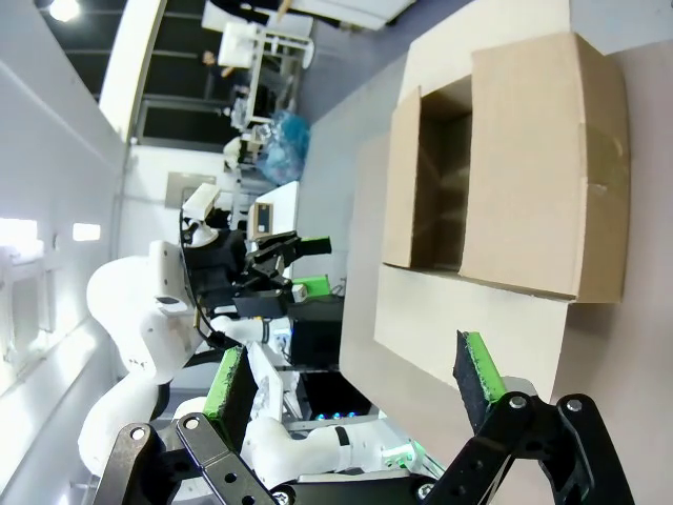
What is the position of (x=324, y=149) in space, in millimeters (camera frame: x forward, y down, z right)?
(3799, -1110, -127)

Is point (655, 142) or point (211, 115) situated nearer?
point (655, 142)

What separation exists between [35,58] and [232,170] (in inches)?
134.57

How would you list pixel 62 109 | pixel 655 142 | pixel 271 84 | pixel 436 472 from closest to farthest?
pixel 655 142, pixel 436 472, pixel 62 109, pixel 271 84

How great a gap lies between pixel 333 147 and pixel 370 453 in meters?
3.11

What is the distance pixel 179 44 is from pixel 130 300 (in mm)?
5743

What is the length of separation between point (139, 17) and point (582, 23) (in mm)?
5940

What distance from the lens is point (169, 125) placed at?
4894mm

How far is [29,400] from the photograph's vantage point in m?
2.13

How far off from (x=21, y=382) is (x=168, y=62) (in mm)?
4648

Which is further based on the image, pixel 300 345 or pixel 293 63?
pixel 293 63

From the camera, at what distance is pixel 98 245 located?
4.07 meters

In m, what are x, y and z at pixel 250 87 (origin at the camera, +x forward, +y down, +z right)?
(4.830, -2.351, -1.181)

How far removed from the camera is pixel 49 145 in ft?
8.19

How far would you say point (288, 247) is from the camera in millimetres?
483

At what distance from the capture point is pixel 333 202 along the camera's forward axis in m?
3.44

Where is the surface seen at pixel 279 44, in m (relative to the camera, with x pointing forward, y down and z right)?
(4.889, -3.079, -0.828)

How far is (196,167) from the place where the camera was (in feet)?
16.70

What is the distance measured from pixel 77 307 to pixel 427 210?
4.07 metres

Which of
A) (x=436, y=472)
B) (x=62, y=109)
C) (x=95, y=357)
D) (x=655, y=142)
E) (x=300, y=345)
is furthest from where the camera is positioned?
(x=95, y=357)

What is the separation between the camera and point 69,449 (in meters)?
2.76

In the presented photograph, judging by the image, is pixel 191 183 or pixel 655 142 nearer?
pixel 655 142

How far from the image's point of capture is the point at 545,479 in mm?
371
